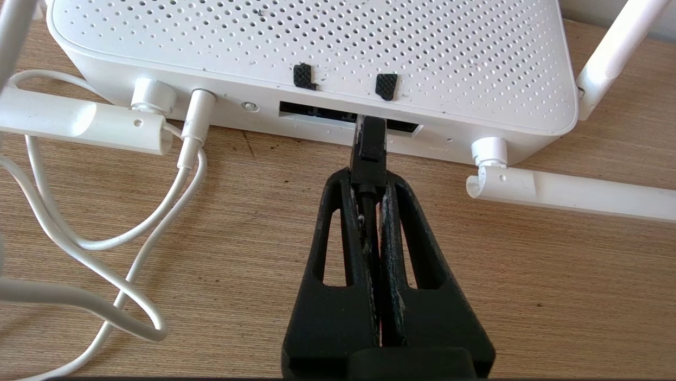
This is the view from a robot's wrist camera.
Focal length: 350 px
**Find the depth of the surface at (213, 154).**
It's roughly 15.4 centimeters from the lens.

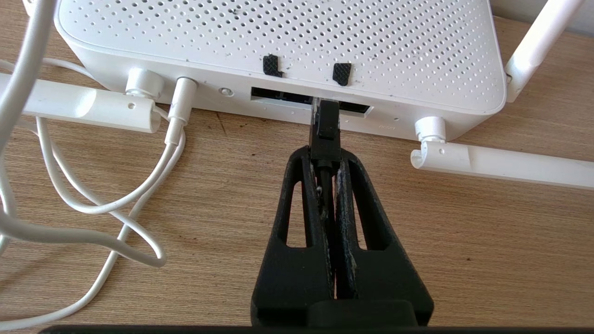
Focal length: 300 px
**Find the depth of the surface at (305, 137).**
It's roughly 16.5 centimeters from the lens.

